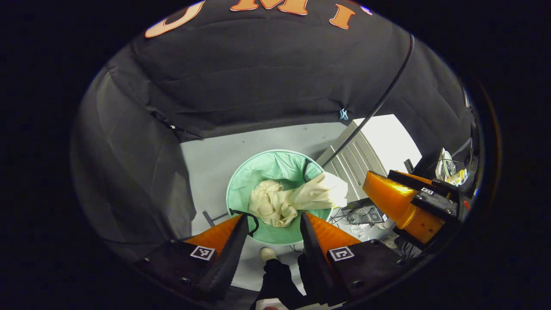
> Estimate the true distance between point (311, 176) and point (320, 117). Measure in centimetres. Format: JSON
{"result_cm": 91}
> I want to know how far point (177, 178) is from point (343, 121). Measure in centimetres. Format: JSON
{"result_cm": 162}
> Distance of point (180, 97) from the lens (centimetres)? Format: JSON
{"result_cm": 59}
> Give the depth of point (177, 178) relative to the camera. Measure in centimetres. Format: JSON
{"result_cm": 77}
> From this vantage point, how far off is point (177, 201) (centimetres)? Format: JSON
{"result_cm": 69}
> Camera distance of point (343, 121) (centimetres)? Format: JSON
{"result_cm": 129}
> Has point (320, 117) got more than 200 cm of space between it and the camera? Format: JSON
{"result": false}
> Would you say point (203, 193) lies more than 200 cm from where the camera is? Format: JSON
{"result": false}
